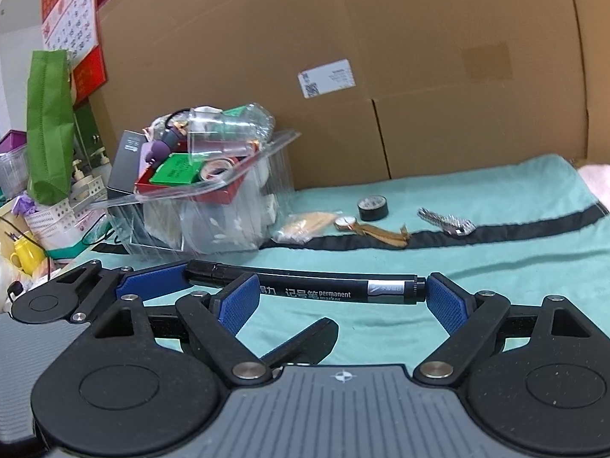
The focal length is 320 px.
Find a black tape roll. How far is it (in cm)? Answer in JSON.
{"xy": [373, 208], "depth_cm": 40.2}
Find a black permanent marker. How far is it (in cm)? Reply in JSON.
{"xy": [318, 287], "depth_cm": 14.5}
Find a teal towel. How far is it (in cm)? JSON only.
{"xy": [484, 266], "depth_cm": 26.8}
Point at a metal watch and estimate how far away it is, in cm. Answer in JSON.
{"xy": [448, 222], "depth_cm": 34.6}
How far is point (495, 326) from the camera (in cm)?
7.3
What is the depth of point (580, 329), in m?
0.065
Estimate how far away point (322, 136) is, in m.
0.489
